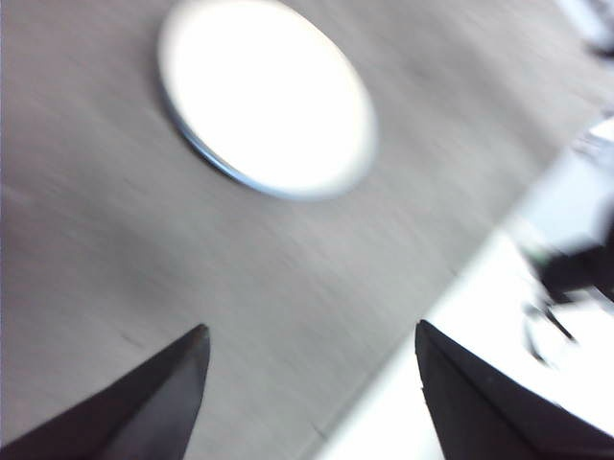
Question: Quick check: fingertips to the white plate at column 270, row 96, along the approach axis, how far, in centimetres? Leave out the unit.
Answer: 34.8

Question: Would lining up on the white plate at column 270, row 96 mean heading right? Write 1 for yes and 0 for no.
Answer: 0

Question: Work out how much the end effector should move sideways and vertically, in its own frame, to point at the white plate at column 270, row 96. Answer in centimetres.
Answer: left 4.5, up 4.5

